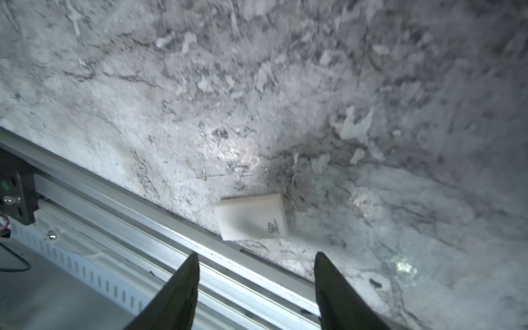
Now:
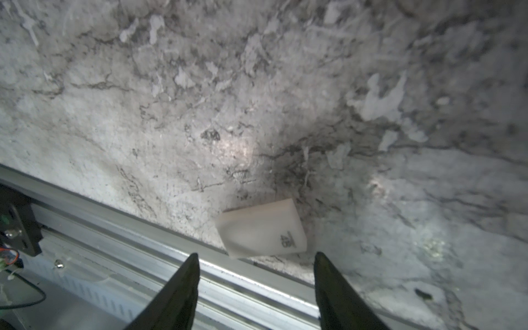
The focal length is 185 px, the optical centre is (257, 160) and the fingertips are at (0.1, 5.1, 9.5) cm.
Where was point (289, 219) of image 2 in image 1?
[276, 211]
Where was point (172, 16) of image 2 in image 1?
[204, 35]
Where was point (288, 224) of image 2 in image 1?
[275, 215]
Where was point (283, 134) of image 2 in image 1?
[279, 141]
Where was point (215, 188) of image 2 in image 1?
[217, 178]
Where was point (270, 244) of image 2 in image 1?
[258, 231]
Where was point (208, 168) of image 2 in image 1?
[213, 160]
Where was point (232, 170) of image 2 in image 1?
[234, 165]
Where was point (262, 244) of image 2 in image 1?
[251, 231]
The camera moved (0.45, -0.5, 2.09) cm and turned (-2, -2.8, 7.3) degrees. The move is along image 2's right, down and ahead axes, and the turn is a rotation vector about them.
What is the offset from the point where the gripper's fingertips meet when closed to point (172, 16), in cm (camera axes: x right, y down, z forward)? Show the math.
Match in image 1: (204, 35)
Lens distortion: small
Corrected for the turn = (204, 35) rotated by (2, 2.8, -7.3) degrees = (197, 35)
Parallax in x = 197 - 172 = 25 px
Pixels from centre = 197 - 257 = -60 px
Depth = (focal length · move right - pixels from centre · move ahead) / parallax = (185 · 0.45 - (-60) · 2.09) / 25 = (83.25 - (-125.4)) / 25 = 208.65 / 25 = 8.3 cm
Right of the camera ≈ -3.8 cm
Down from the camera ≈ -6.1 cm
Offset = (right, down, depth) - fingertips = (-3.8, -6.1, 8.3) - (0.1, 5.1, 9.5) = (-3.9, -11.2, -1.2) cm
Between the fingers? no
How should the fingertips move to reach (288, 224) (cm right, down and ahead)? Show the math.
Match in image 1: (275, 215)
Lens distortion: small
Corrected for the turn = (275, 215) rotated by (2, 2.8, -7.3) degrees = (290, 205)
Parallax in y = 205 - 224 = -19 px
Pixels from centre = 205 - 160 = 45 px
Depth = (focal length · move down - pixels from centre · move ahead) / parallax = (185 · (-0.5) - 45 · 2.09) / (-19) = (-92.5 - 94.05) / (-19) = -186.55 / (-19) = 9.8 cm
Right of the camera ≈ 1.7 cm
Down from the camera ≈ 3.1 cm
Offset = (right, down, depth) - fingertips = (1.7, 3.1, 9.8) - (0.1, 5.1, 9.5) = (1.6, -2.0, 0.3) cm
Between the fingers? maybe
